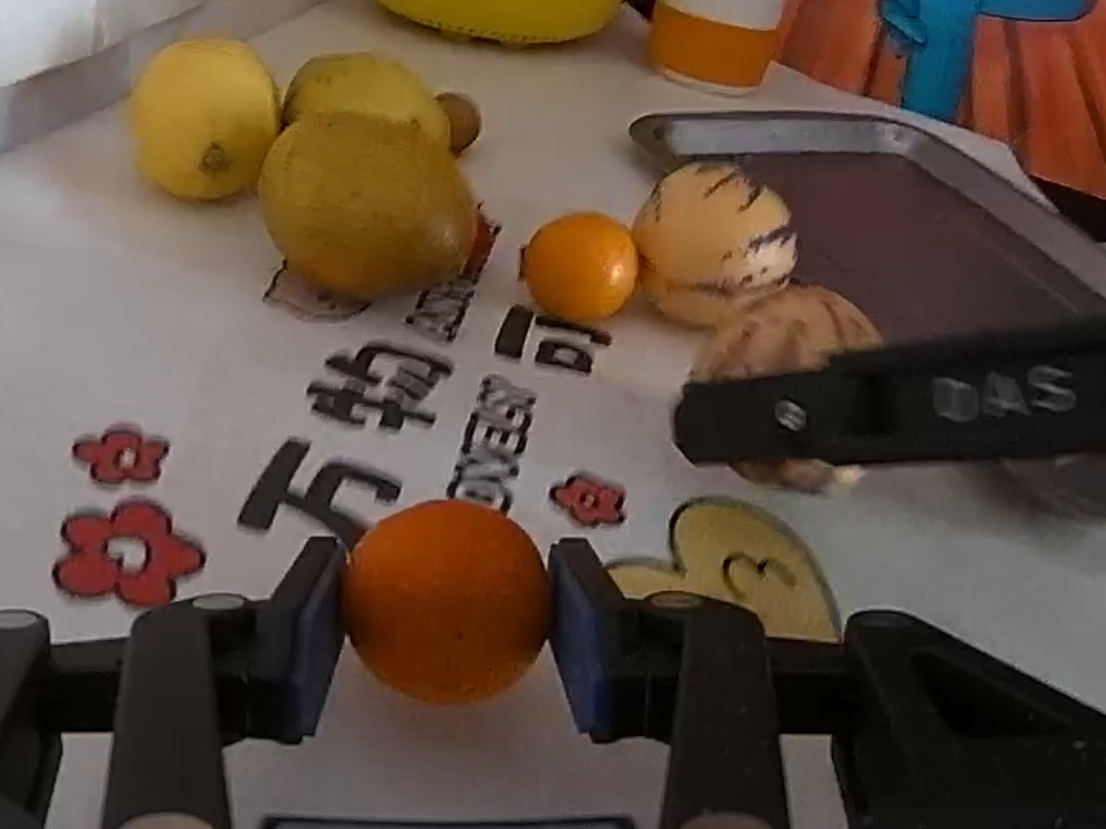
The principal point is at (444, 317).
If the camera's axes are x right, y down, z forward, what are the coordinates of the white-and-orange cup relative to the camera, in centimetres?
=> (15.9, -18.9, 51.5)
